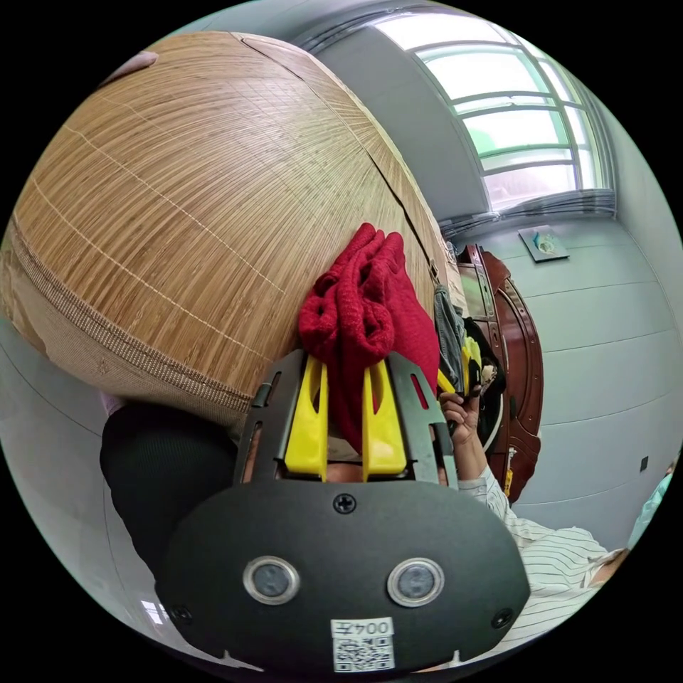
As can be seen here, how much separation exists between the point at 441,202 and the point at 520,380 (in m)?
2.21

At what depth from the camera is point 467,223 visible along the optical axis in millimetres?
2015

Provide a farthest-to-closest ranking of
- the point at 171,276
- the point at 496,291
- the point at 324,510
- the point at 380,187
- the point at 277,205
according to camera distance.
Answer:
the point at 496,291 > the point at 380,187 > the point at 277,205 > the point at 171,276 > the point at 324,510

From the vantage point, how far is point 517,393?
1.21m

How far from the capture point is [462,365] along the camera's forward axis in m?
0.74

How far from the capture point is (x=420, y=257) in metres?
0.80

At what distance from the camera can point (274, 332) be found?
20.0cm

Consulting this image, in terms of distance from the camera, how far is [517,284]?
5.352 feet

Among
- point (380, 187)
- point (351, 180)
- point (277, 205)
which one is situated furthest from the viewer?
point (380, 187)

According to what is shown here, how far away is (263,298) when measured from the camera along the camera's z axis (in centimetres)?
19.2

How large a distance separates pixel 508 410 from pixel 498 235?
7.658 ft

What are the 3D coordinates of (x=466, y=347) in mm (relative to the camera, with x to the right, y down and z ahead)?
(568, 3, 828)

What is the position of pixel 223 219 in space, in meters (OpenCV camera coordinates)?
(-0.120, -0.127, 0.155)

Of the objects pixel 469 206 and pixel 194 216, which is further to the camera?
pixel 469 206

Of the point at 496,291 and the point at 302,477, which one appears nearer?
the point at 302,477

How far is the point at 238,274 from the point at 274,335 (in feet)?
0.23

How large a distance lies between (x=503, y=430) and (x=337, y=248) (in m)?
1.59

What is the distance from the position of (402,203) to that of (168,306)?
899 mm

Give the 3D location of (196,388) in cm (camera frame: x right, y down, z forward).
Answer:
(-11.6, 3.3, 13.1)

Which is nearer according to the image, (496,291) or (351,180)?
(351,180)

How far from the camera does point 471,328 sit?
0.95 metres

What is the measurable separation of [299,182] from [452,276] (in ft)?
5.89

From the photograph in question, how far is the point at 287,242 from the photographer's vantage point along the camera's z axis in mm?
224
